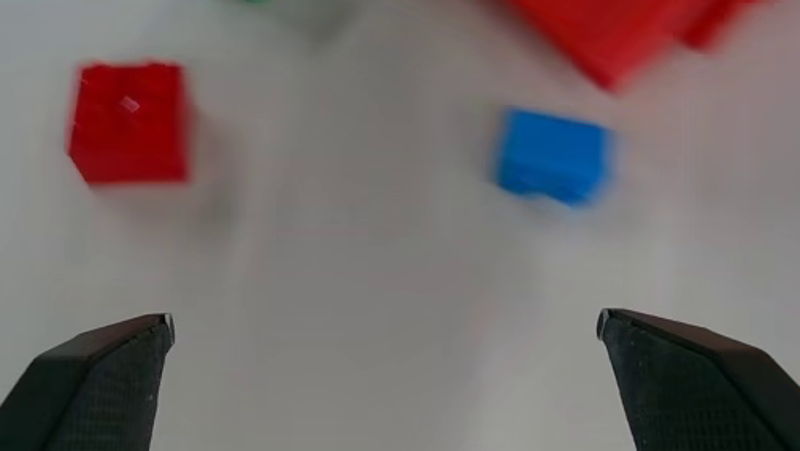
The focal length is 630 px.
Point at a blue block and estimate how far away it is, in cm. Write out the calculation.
Location: (553, 156)
Opposite edges: (500, 148), (609, 169)
Size in the image = sqrt((609 - 500)^2 + (169 - 148)^2) = 111 px
Actual size ≈ 3.5 cm
Depth = focal length * actual size / size in the image = 630 * 3.5 / 111 = 19.9 cm
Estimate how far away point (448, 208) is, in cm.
21.5
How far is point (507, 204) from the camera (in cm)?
21.6
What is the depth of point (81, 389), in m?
0.070
